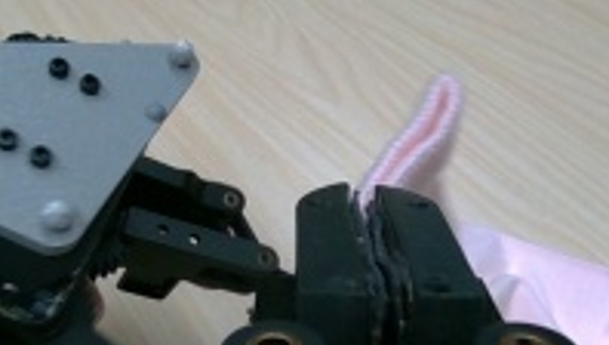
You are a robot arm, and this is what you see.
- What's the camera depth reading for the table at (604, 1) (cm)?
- It's about 43.4 cm away.
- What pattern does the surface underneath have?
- Wood grain
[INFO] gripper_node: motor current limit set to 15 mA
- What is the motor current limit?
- 15 mA
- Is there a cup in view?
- No, there is no cup in view.
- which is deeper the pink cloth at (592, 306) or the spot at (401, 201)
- The pink cloth at (592, 306) is further away.
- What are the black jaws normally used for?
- Gripping and holding objects
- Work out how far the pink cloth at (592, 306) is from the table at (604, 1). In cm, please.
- Looks like 23.3 cm.
